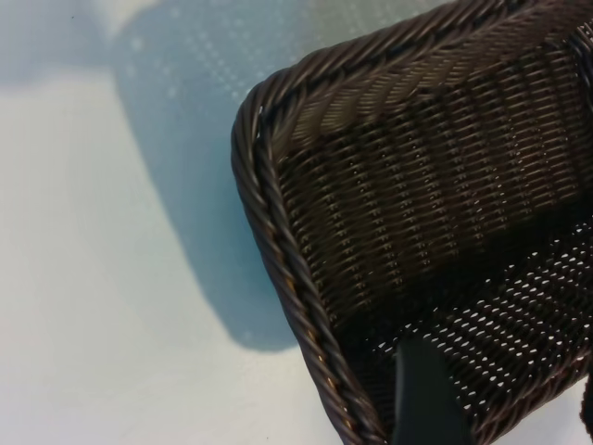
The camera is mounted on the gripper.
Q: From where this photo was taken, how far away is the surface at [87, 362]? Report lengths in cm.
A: 29.2
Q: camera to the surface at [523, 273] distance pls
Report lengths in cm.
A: 36.0
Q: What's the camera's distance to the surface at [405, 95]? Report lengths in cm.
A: 32.1
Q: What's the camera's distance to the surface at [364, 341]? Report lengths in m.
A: 0.333
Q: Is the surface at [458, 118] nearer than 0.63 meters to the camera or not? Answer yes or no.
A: Yes.
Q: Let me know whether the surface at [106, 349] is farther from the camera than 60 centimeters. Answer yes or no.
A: No.
